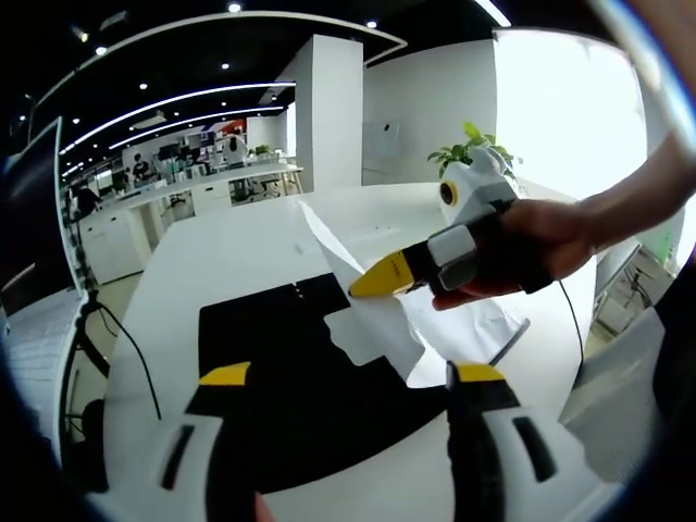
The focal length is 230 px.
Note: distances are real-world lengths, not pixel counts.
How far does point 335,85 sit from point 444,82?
1385 mm

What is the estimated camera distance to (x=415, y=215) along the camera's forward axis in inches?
30.85

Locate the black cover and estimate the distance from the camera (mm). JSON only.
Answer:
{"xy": [273, 360], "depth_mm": 266}

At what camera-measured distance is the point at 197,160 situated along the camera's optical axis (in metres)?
3.63

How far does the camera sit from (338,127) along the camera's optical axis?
8.481 feet

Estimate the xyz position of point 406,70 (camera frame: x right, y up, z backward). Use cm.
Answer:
(80.6, 278.3, -240.8)

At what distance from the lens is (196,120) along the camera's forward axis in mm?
4377

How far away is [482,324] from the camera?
11.75 inches

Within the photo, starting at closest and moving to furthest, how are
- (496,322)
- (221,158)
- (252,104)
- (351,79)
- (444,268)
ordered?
(444,268) → (496,322) → (351,79) → (221,158) → (252,104)

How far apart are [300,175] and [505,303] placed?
3105 mm

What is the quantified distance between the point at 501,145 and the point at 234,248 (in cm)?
259.1

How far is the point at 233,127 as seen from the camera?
5223 mm

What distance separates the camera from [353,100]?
2481mm

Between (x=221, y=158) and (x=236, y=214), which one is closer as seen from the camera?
(x=236, y=214)

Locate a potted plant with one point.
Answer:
(473, 147)

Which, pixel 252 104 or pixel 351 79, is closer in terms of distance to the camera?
pixel 351 79

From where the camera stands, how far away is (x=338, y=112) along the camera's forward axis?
97.58 inches

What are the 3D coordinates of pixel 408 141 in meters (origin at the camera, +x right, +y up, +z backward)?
(0.808, 1.676, -2.848)

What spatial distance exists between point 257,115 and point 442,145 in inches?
224.92
